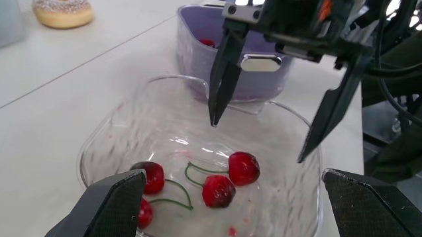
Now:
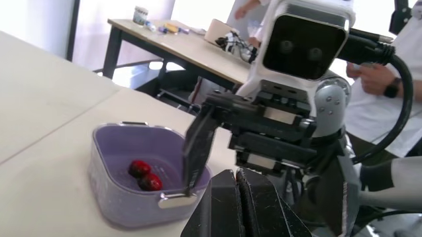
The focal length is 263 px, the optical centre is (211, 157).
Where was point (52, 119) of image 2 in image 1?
[143, 22]
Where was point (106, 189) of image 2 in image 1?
[192, 52]
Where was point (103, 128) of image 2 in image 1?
[187, 7]
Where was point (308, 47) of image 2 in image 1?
out of view
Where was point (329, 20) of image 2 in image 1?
out of view
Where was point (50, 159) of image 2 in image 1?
[144, 50]
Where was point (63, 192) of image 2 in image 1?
[156, 72]
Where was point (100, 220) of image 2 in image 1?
[188, 92]
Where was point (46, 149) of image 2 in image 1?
[141, 43]
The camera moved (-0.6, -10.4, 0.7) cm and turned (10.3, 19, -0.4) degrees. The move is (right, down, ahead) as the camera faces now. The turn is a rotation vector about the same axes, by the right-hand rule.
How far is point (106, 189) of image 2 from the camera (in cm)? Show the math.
Same point in image 1: (192, 52)
Lens distortion: small
With the camera's turn undone = (192, 52) rotated by (-10.3, -19, 0.4) degrees = (103, 97)
Parallax in y = 97 - 189 = -92 px
Pixels from centre = 97 - 157 = -60 px
Depth = (focal length × move down - pixels from centre × move ahead) / parallax = (263 × (-10.4) - (-60) × 0.7) / (-92) = (-2735.2 - (-42)) / (-92) = -2693.2 / (-92) = 29.3 cm
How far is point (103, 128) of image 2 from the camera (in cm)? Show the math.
Same point in image 1: (187, 7)
Lens distortion: small
With the camera's turn undone = (187, 7) rotated by (-10.3, -19, 0.4) degrees = (100, 54)
Parallax in y = 54 - 128 = -74 px
Pixels from centre = 54 - 157 = -103 px
Depth = (focal length × move down - pixels from centre × move ahead) / parallax = (263 × (-10.4) - (-103) × 0.7) / (-74) = (-2735.2 - (-72.1)) / (-74) = -2663.1 / (-74) = 36.0 cm
